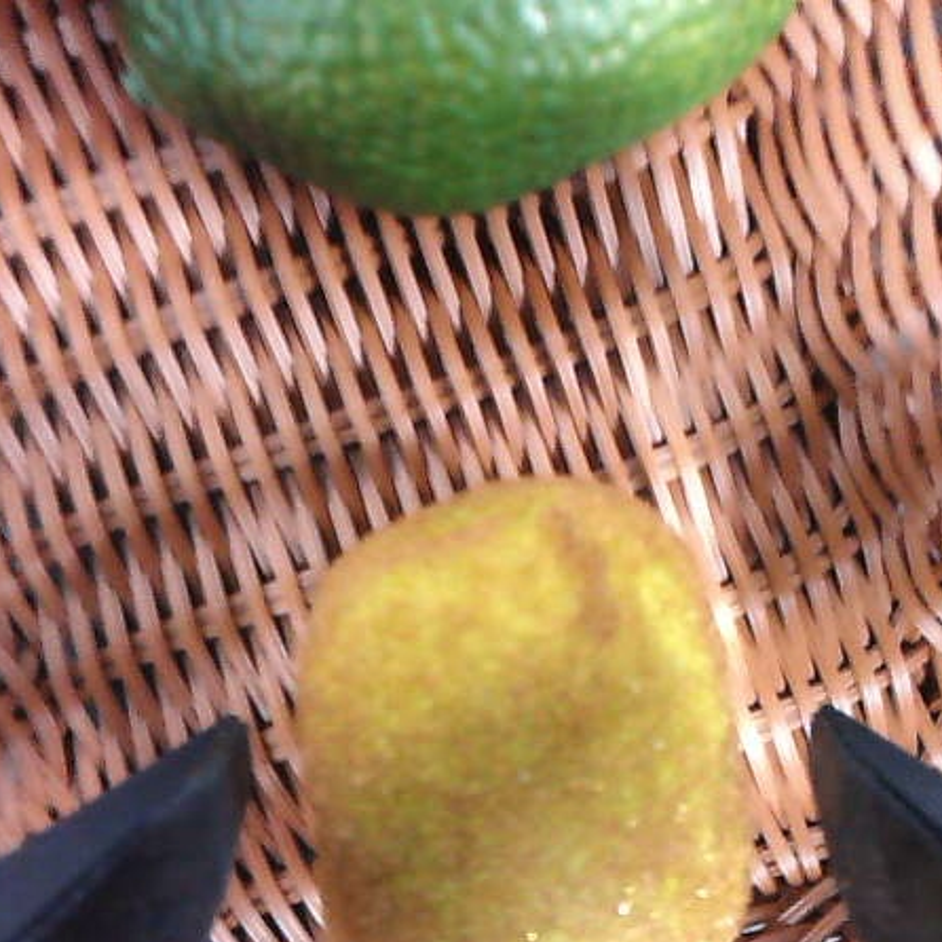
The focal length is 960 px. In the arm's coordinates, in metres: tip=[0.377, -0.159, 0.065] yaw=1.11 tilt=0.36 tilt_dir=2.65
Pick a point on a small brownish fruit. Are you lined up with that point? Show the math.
Small brownish fruit: pixel (529, 750)
Going straight down, the gripper lands at: (540, 738)
Error right in the image ≈ -0.001 m
Error up in the image ≈ 0.005 m
Image right, in the arm's axes = (cos(yaw), sin(yaw)) = (cos(1.11), sin(1.11)) = (0.445, 0.896)
Image up, in the arm's axes = (-sin(yaw), cos(yaw)) = (-0.896, 0.445)
Move = error right · image right + error up · image up = -0.001 · (0.445, 0.896) + 0.005 · (-0.896, 0.445) = (-0.005, 0.001) m
New position = tip + move = (0.377, -0.159) + (-0.005, 0.001) = (0.372, -0.158) m
Distance to move = √((-0.005)² + 0.001²) = 0.005 m
Lined up (within 0.02 m)? 0.005 < 0.02, so yes
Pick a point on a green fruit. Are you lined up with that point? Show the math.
Green fruit: pixel (442, 83)
Going straight down, the gripper lands at: (540, 738)
Error right in the image ≈ -0.010 m
Error up in the image ≈ 0.074 m
Image right, in the arm's axes = (cos(yaw), sin(yaw)) = (cos(1.11), sin(1.11)) = (0.445, 0.896)
Image up, in the arm's axes = (-sin(yaw), cos(yaw)) = (-0.896, 0.445)
Move = error right · image right + error up · image up = -0.010 · (0.445, 0.896) + 0.074 · (-0.896, 0.445) = (-0.071, 0.024) m
New position = tip + move = (0.377, -0.159) + (-0.071, 0.024) = (0.306, -0.135) m
Distance to move = √((-0.071)² + 0.024²) = 0.075 m
Lined up (within 0.02 m)? 0.075 ≥ 0.02, so no
